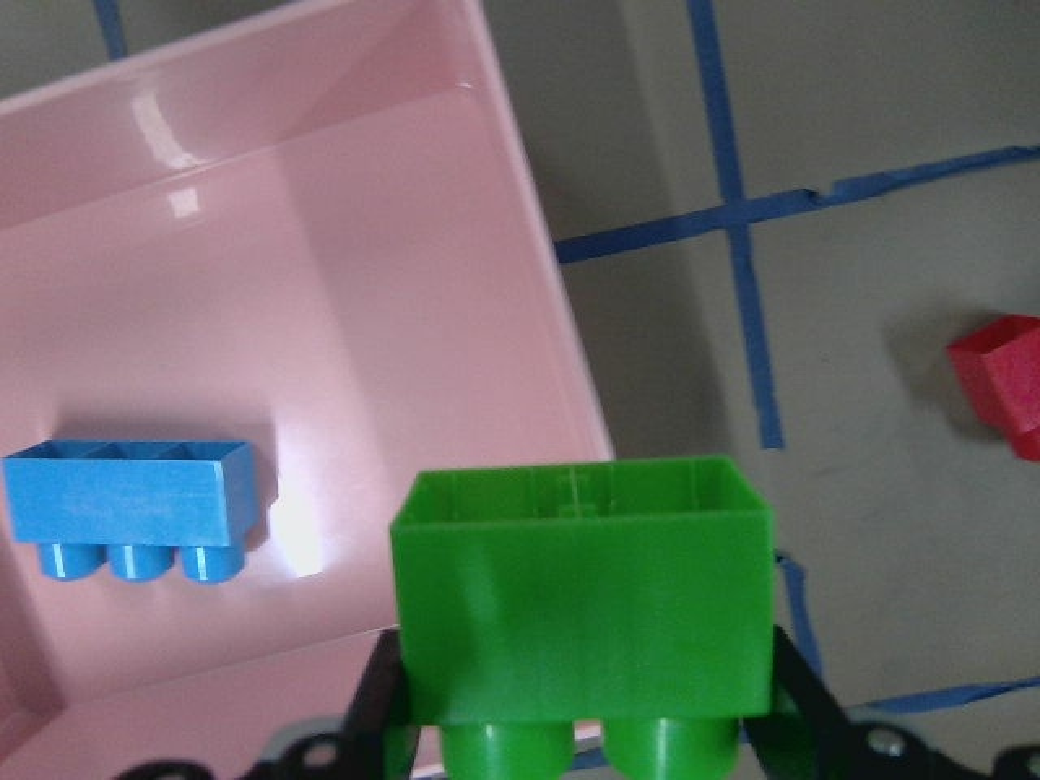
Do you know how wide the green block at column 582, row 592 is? around 6.2 cm
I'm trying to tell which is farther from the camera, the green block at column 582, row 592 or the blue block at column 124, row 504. the blue block
